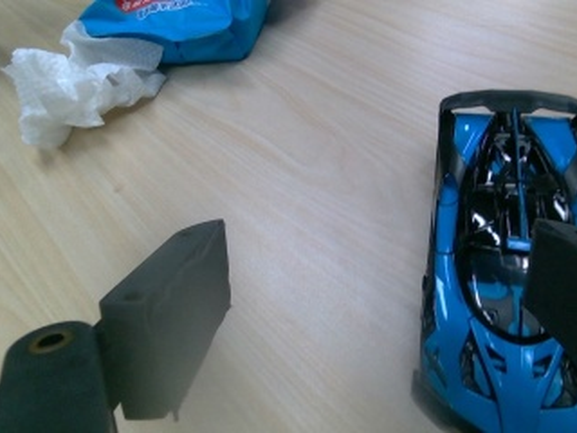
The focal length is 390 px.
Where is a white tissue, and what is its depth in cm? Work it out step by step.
Location: (71, 89)
Opposite edges: (21, 106), (150, 43)
Span in pixels = √((150 - 21)² + (106 - 43)²) = 144 px
Real span ≈ 8.8 cm
Distance from the camera = focal length · real span / span in pixels = 390 · 8.8 / 144 = 23.8 cm
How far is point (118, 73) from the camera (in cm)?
25.3
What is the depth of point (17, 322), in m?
0.18
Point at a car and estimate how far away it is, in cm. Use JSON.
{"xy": [500, 374], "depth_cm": 12.8}
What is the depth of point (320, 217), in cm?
19.9
